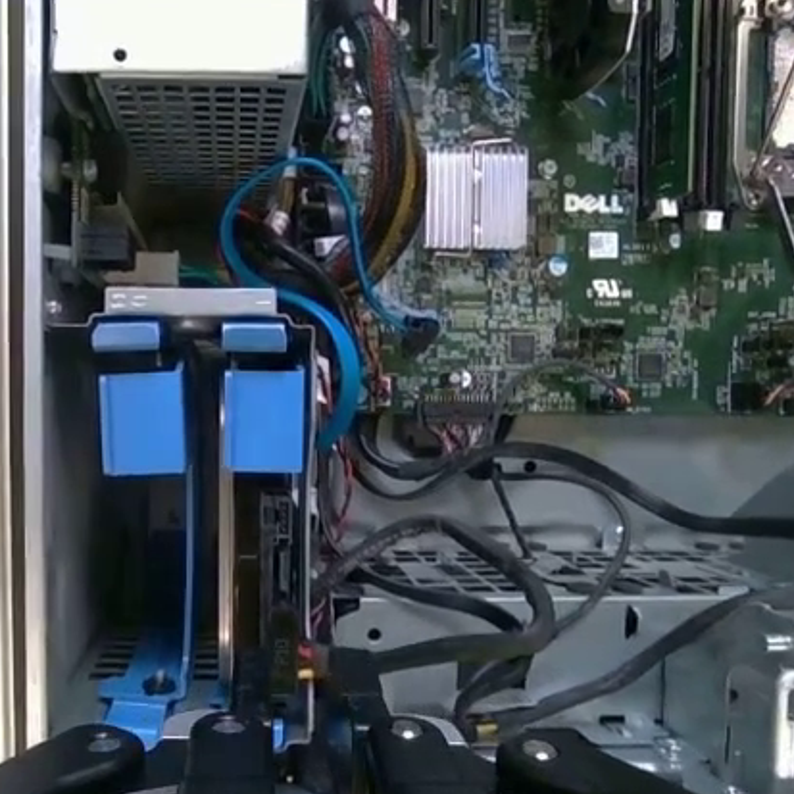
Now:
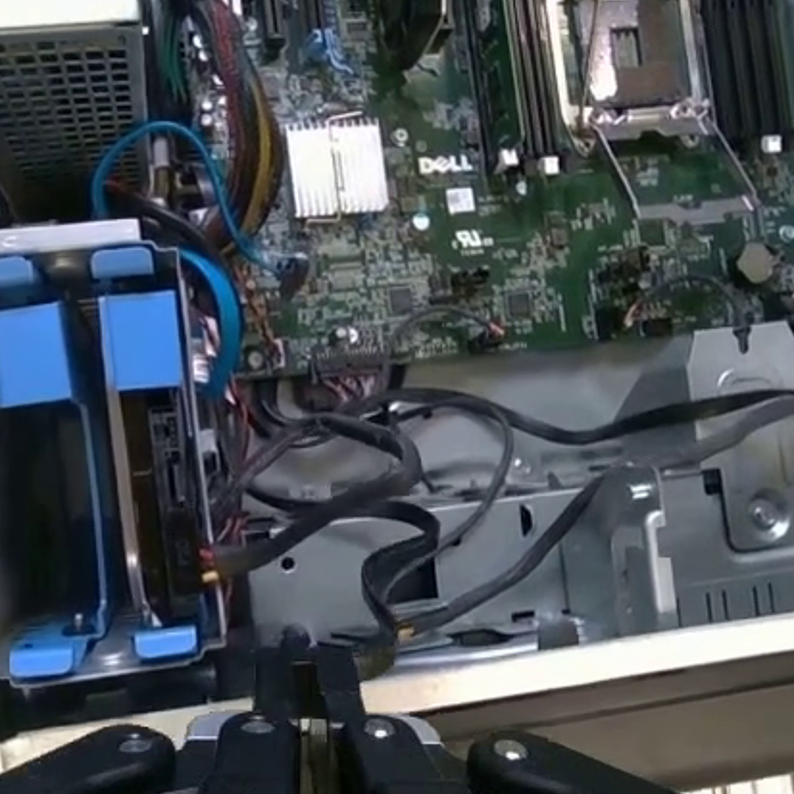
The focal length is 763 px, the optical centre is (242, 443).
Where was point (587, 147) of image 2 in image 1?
[756, 199]
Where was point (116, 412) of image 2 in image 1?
[227, 491]
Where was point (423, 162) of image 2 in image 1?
[569, 199]
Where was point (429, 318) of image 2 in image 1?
[550, 370]
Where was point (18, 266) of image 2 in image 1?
[145, 332]
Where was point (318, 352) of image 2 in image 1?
[426, 393]
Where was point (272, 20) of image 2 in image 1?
[427, 28]
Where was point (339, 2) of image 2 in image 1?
[503, 10]
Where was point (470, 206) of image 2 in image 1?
[612, 253]
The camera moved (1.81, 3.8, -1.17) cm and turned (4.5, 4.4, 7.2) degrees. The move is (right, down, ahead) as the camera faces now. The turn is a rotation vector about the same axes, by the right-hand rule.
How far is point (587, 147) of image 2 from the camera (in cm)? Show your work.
Same point in image 1: (756, 199)
Lens distortion: small
With the camera's turn undone = (756, 199) rotated by (-4.5, -4.4, -7.2) degrees = (636, 218)
Shift in y = 218 - 147 = 71 px
Pixels from centre = 218 - 443 = -225 px
Depth = (focal length × move down - pixels from centre × move ahead) / shift = (763 × 3.8 - (-225) × (-1.17)) / 71 = (2899.4 - 263.25) / 71 = 2636.15 / 71 = 37.1 cm
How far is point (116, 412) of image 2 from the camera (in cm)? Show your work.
Same point in image 1: (227, 491)
Lens distortion: small
With the camera's turn undone = (227, 491) rotated by (-4.5, -4.4, -7.2) degrees = (178, 557)
Shift in y = 557 - 412 = 145 px
Pixels from centre = 557 - 443 = 114 px
Depth = (focal length × move down - pixels from centre × move ahead) / shift = (763 × 3.8 - 114 × (-1.17)) / 145 = (2899.4 - (-133.38)) / 145 = 3032.78 / 145 = 20.9 cm
